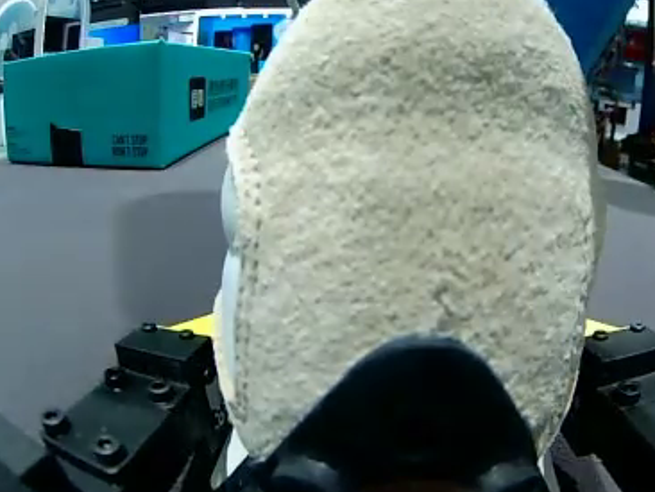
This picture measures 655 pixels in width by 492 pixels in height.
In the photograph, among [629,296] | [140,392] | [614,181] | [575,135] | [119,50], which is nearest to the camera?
[575,135]

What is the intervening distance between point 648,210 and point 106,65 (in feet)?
1.996

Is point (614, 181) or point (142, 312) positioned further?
point (614, 181)

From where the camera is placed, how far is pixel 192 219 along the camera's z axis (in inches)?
10.89

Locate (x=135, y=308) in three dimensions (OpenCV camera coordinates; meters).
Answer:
(-0.098, 0.035, 0.172)

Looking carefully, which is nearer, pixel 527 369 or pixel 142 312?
pixel 527 369

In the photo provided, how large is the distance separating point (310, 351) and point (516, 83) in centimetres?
5.2

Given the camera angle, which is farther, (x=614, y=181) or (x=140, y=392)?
(x=614, y=181)

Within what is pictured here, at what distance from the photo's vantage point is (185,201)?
1.025 ft

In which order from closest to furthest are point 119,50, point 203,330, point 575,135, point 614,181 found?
point 575,135, point 203,330, point 119,50, point 614,181

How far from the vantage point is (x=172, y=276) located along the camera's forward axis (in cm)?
20.3

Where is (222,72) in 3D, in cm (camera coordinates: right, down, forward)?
(-17.3, -25.7, 53.0)

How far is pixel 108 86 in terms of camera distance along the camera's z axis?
1.156 feet

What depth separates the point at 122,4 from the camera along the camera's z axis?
4.083m

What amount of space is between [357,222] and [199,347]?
5.3 centimetres

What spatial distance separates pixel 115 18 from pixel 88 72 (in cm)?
563.9

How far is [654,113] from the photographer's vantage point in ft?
8.721

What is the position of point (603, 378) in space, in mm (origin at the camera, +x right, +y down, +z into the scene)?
(57, 33, 63)

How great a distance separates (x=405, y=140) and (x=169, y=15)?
5.715m

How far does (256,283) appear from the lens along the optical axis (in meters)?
0.058

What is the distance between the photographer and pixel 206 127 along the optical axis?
1.646ft

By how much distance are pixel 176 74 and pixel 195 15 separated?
5.164 metres

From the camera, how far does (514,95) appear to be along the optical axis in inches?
1.97
